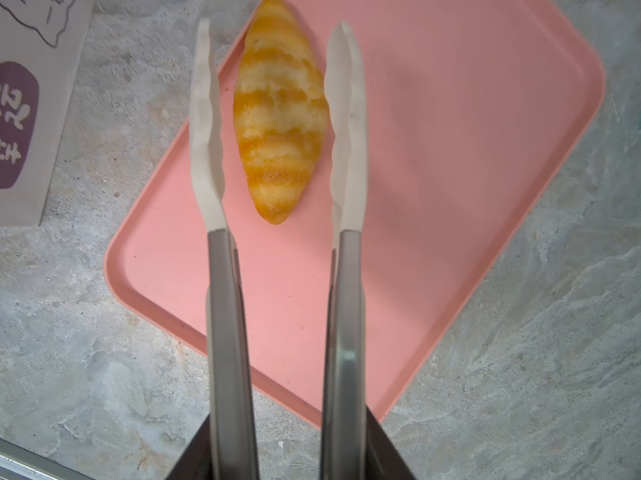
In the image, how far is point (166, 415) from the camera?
212 millimetres

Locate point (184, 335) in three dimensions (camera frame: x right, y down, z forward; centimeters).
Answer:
(-11.2, 7.3, 20.4)

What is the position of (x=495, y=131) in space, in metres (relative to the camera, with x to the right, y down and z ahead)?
(0.149, -0.086, 0.262)

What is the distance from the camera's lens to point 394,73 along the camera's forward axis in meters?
0.236

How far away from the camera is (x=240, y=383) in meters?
0.066

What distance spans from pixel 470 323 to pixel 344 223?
0.246m

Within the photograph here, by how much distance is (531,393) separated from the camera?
0.296 metres

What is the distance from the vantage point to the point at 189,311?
0.209 m

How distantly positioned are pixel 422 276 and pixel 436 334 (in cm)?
5.0

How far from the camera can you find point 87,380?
196 mm

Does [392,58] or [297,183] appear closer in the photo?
[297,183]

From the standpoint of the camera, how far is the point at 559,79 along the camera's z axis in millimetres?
272

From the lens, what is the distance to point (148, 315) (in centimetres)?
19.5

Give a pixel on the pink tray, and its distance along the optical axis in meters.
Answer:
(459, 166), 0.256 meters

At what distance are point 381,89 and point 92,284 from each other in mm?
276

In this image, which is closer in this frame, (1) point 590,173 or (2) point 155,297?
(2) point 155,297

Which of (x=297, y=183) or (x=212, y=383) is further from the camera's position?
(x=297, y=183)

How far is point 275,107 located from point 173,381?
21.9 cm
